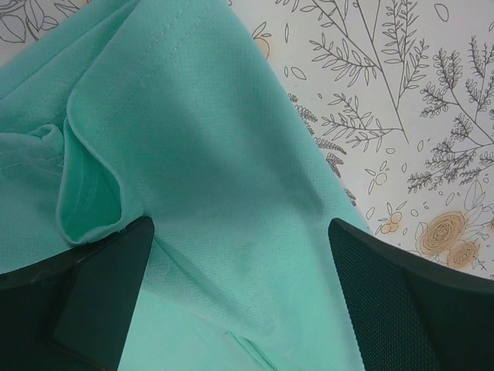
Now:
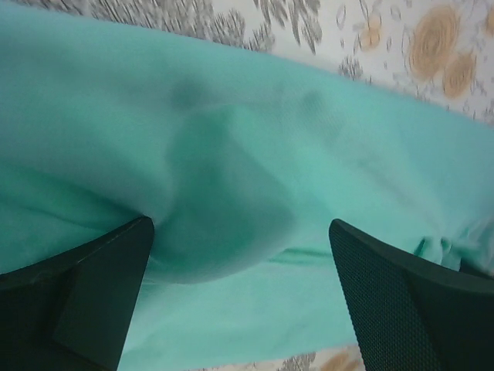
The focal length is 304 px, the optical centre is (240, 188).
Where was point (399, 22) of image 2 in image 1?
[416, 218]
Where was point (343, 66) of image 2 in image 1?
hidden
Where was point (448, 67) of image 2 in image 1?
[453, 249]
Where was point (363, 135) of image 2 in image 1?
hidden
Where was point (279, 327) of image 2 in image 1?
out of view
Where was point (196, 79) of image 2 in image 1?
[252, 248]
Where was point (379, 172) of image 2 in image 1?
hidden
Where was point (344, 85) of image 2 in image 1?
hidden
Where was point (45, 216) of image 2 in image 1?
hidden
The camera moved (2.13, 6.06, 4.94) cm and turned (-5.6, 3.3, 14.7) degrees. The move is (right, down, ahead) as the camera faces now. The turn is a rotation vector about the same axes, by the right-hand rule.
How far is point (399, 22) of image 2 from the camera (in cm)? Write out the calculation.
In image 1: (416, 218)
Lens distortion: small
Without the rotation = (416, 218) rotated by (5.6, -3.3, -14.7) degrees = (392, 146)
Disparity in y = 146 - 22 = 124 px
Pixels from centre = 146 - 188 = -42 px
Depth = (focal length × move down - pixels from centre × move ahead) / disparity = (304 × 6.06 - (-42) × 4.94) / 124 = (1842.24 - (-207.48)) / 124 = 2049.72 / 124 = 16.5 cm
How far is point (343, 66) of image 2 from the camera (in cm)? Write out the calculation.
In image 1: hidden, so can't triangulate
Estimated depth ≈ 15.9 cm
